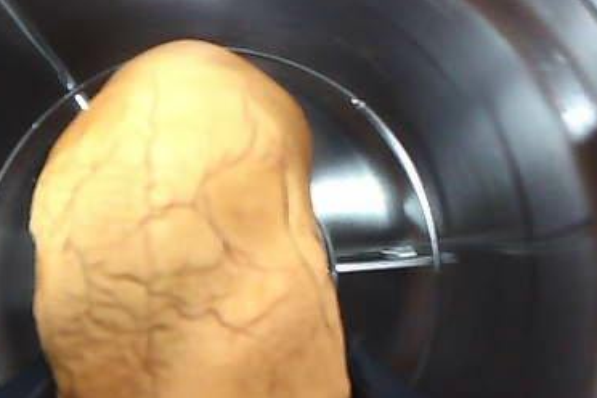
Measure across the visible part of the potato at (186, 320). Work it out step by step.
Actual size ≈ 4.4 cm
Endpoints: (40, 337), (337, 304)
Apparent size = √((337 − 40)² + (337 − 304)²) = 299 px
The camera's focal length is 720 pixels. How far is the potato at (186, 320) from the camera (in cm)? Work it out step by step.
Depth = focal length × actual size / apparent size = 720 × 4.4 / 299 = 10.6 cm
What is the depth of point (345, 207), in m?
0.179
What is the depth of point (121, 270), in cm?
10.0
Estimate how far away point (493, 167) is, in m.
0.145
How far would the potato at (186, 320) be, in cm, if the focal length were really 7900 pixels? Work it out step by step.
Depth = focal length × actual size / apparent size = 7900 × 4.4 / 299 = 116.3 cm
